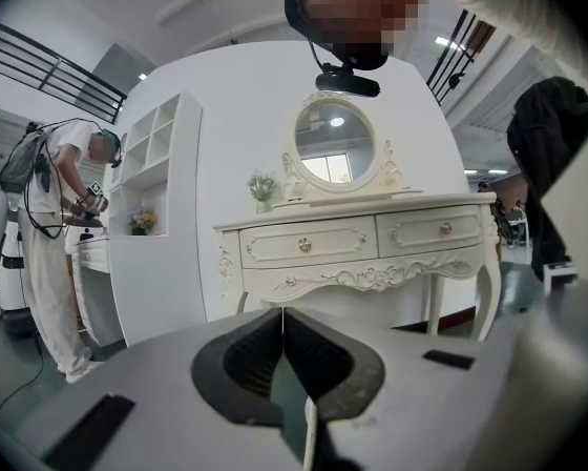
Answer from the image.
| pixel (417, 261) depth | 37.8cm. |
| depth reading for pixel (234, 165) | 93.2cm. |
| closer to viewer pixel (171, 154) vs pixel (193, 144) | Pixel (171, 154). |
